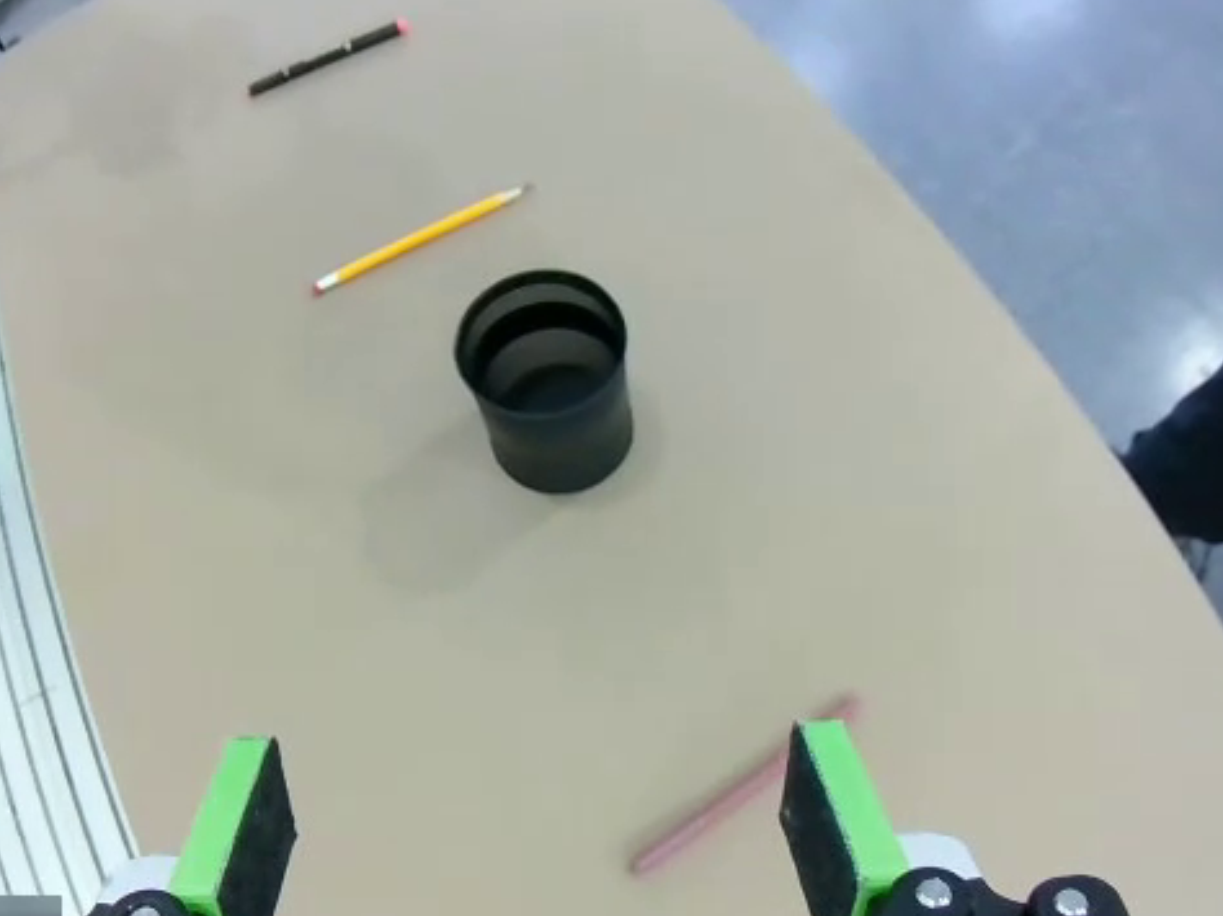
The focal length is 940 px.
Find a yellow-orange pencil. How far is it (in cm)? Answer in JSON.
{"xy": [473, 212], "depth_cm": 59.6}
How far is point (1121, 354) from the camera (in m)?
1.486
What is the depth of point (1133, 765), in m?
0.412
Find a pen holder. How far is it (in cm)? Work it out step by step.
Position in the image: (540, 336)
Edge pixels: (535, 271), (549, 490)
Size in pixels = √((549 - 535)² + (490 - 271)²) = 219 px
Real size ≈ 11.8 cm
Distance = focal length × real size / size in pixels = 940 × 11.8 / 219 = 50.6 cm
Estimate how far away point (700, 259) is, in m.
0.564
